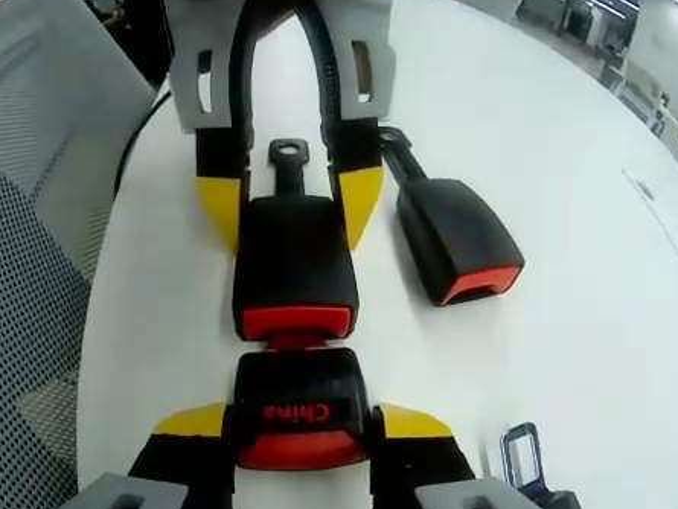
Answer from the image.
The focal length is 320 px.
Straight-line distance, point [453, 474] to point [281, 40]? Answer in cm. Round it.
Answer: 51
Depth estimate for point [211, 342], please. Answer in cm. Round it.
Answer: 14
What's the camera depth reading for point [511, 441]? Answer in cm. Round it.
Answer: 12
In this picture, how far from the camera is point [90, 374]? Answer in cm. Round it.
Answer: 12
